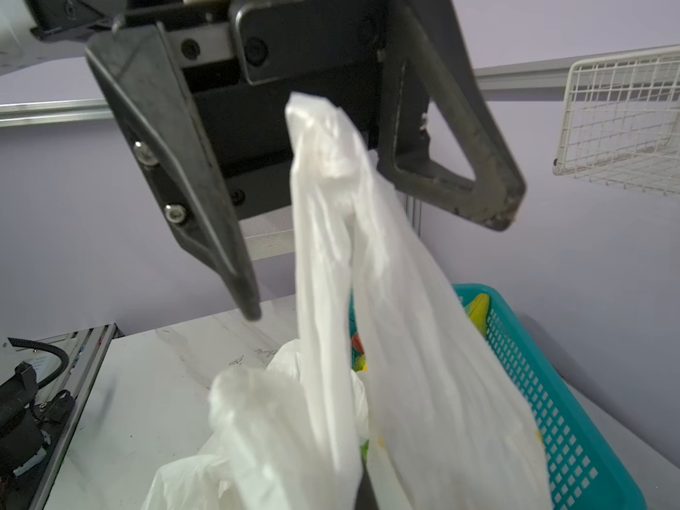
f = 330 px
The camera sees the teal basket at x=580, y=451 at a depth of 306 mm.
Lining my fingers up with the teal basket at x=580, y=451 takes a sideways move of 232 mm to the right.
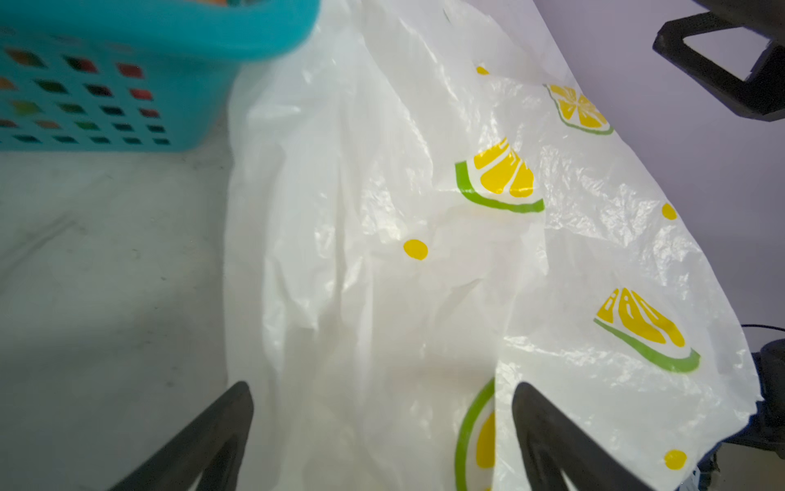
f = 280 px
The camera sees the teal basket at x=118, y=74 at a depth of 85 mm.
Lining my fingers up with the teal basket at x=118, y=74 takes a sideways move of 81 mm to the left.
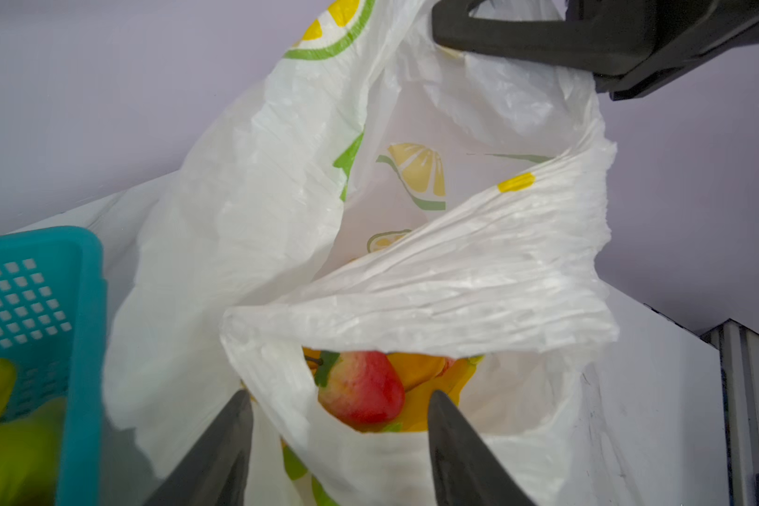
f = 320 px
The camera sees the green pear at x=2, y=472 at a depth of 182 mm.
Lining my fingers up with the green pear at x=2, y=472 takes a sideways move of 197 mm to the left.
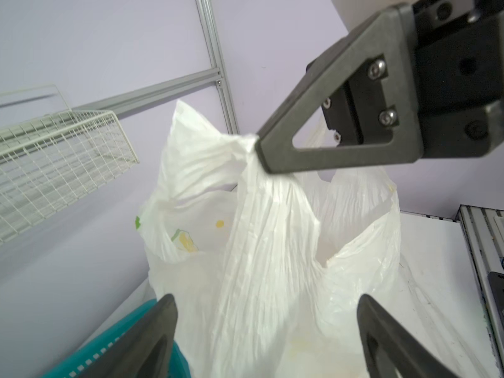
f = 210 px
The camera sees the teal basket at x=80, y=360 at a depth of 328 mm.
Lining my fingers up with the teal basket at x=80, y=360 takes a sideways move of 290 mm to the left.
